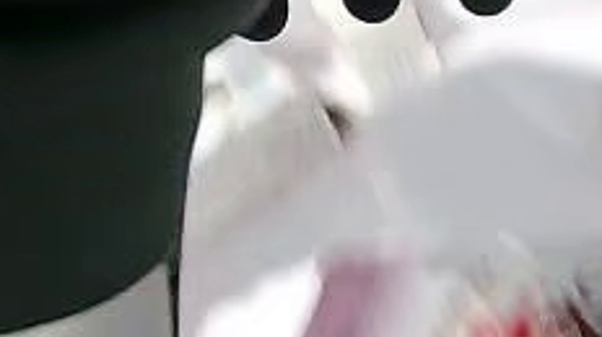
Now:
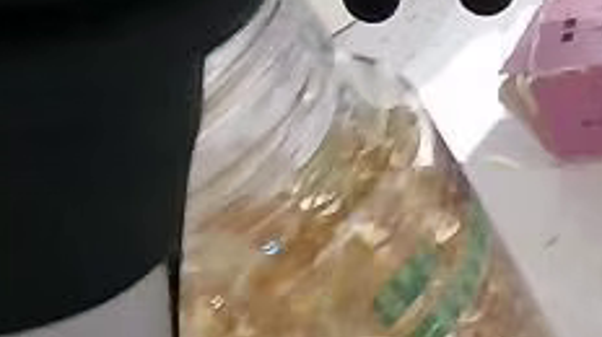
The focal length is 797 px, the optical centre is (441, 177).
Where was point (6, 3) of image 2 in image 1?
on the gripper
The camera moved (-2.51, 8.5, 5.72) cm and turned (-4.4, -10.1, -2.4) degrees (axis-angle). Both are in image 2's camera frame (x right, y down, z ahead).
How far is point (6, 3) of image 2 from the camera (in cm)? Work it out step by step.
In image 1: it moves with the camera, so can't triangulate
Estimated depth ≈ 5.2 cm
